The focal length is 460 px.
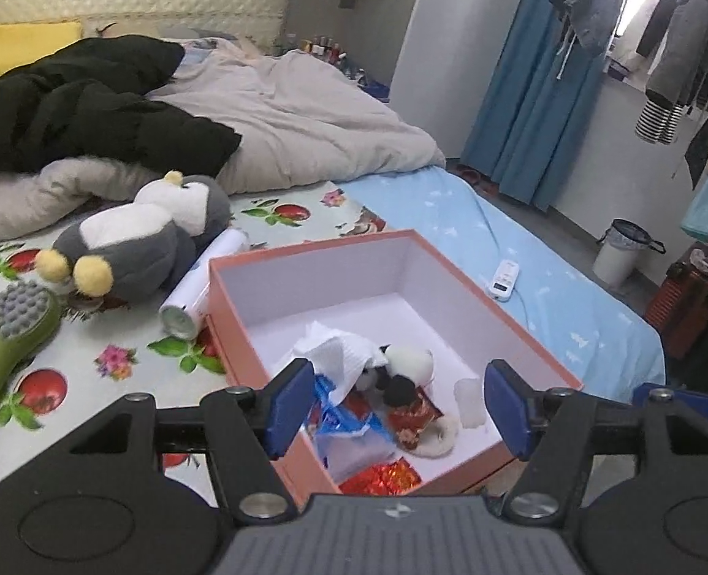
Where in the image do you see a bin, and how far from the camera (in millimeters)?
(621, 252), 1924 millimeters

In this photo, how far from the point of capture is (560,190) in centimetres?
239.5

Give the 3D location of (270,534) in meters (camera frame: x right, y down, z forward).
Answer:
(-0.012, 0.033, 0.055)

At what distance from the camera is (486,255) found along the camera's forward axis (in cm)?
88.5

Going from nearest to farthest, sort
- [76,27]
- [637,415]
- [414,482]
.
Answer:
[637,415] < [414,482] < [76,27]

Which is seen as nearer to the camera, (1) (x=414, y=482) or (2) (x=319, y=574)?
(2) (x=319, y=574)

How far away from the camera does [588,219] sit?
2.30 meters

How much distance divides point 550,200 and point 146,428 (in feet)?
8.57

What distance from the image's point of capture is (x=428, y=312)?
2.194 ft

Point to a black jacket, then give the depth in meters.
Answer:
(64,116), 0.650 meters

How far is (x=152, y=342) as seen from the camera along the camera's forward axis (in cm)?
55.5

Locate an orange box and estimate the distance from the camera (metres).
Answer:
(466,285), 0.589 metres

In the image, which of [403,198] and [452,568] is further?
[403,198]

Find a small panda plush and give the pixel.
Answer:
(410, 365)

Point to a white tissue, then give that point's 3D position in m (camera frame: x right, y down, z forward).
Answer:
(334, 355), at (-0.019, 0.067, 0.451)

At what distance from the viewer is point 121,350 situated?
0.53 m

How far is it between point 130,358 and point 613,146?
239.4 centimetres

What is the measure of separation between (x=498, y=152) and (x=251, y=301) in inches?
90.66

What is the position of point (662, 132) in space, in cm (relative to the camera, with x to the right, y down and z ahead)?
(122.1, -61.1, 145.3)

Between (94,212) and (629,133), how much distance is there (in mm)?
2346

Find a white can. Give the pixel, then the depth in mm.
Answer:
[198,285], 581 mm

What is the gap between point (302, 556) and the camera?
0.05m

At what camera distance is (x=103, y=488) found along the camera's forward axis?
2.34 inches
